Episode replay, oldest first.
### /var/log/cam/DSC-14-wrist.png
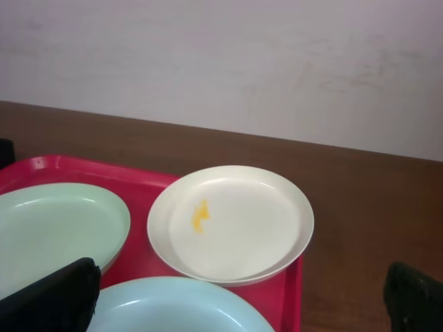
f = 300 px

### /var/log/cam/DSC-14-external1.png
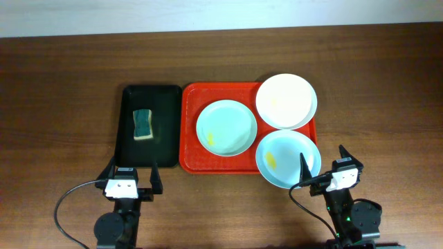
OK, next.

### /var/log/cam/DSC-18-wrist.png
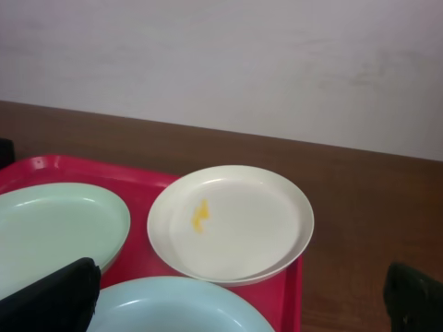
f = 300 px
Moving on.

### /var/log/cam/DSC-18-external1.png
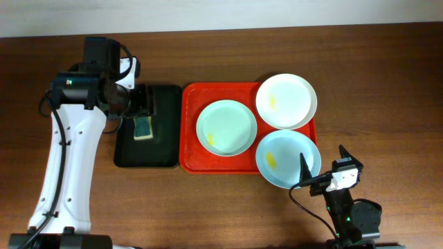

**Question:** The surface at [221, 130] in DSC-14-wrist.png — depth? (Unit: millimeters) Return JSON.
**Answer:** {"estimate_mm": 645}

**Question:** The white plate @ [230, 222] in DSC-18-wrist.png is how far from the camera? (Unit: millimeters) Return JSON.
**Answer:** {"estimate_mm": 357}

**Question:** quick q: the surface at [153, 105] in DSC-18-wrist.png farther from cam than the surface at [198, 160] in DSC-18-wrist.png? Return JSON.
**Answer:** {"estimate": true}

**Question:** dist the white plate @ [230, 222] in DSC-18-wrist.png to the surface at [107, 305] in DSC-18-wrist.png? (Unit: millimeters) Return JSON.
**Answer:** {"estimate_mm": 157}

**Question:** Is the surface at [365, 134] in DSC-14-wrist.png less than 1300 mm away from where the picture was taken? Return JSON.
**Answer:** {"estimate": true}

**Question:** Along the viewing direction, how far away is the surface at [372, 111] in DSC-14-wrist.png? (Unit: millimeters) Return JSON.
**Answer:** {"estimate_mm": 560}

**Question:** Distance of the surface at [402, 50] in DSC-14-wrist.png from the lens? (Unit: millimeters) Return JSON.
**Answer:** {"estimate_mm": 502}

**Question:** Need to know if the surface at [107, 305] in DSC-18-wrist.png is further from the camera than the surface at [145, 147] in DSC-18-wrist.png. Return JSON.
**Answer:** {"estimate": false}

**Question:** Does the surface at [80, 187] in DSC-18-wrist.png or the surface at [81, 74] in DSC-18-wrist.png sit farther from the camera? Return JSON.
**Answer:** {"estimate": "surface at [81, 74] in DSC-18-wrist.png"}

